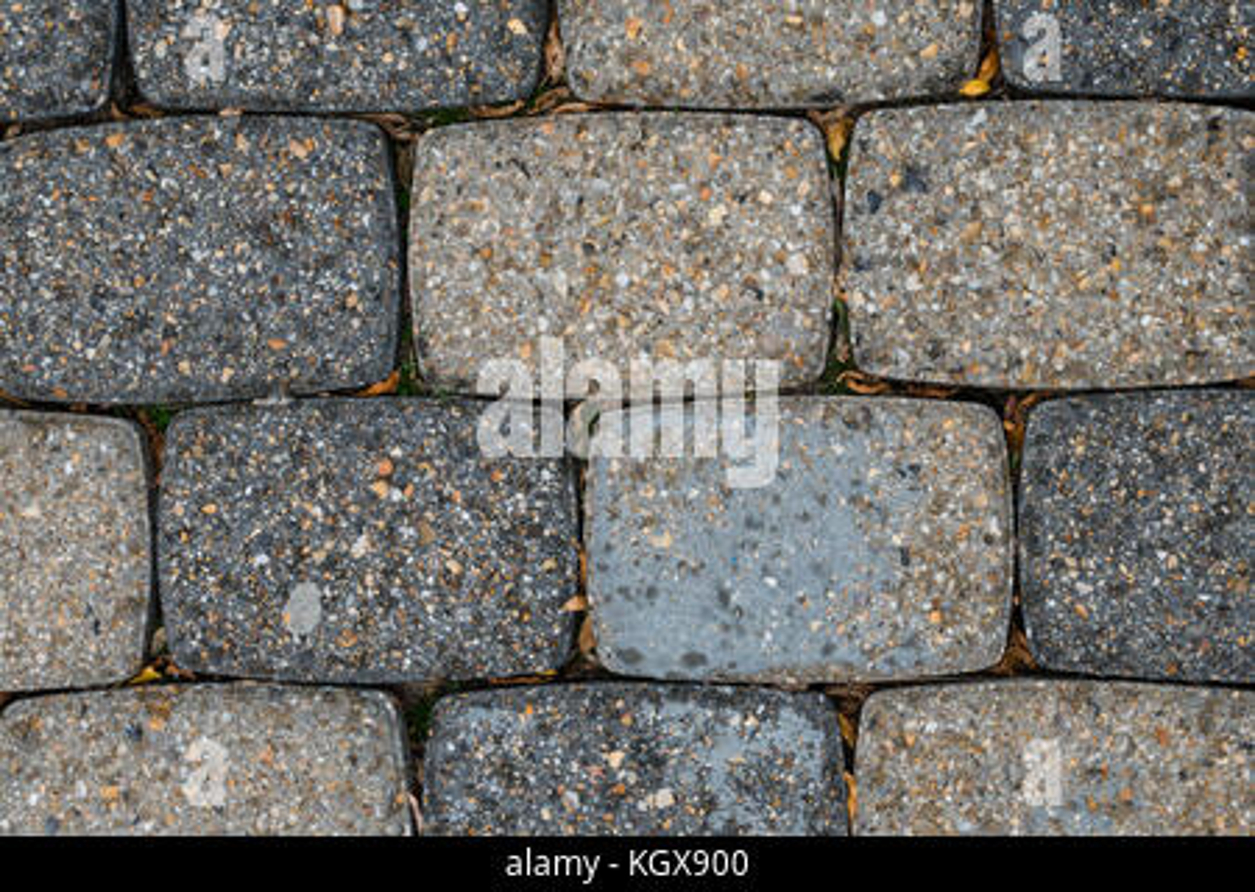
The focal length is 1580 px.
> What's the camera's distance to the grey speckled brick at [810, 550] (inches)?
The estimated depth of the grey speckled brick at [810, 550] from the camera is 30.8 inches.
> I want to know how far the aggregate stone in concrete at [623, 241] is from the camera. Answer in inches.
The camera sees the aggregate stone in concrete at [623, 241] at a depth of 30.8 inches.
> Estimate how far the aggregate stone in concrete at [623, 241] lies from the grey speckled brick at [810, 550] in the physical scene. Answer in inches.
A string stretched from the grey speckled brick at [810, 550] to the aggregate stone in concrete at [623, 241] would measure 7.1 inches.
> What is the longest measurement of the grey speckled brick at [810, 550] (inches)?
The maximum extent of the grey speckled brick at [810, 550] is roughly 8.3 inches.
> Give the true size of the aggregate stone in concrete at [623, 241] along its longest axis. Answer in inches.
At full length, the aggregate stone in concrete at [623, 241] measures close to 8.3 inches.
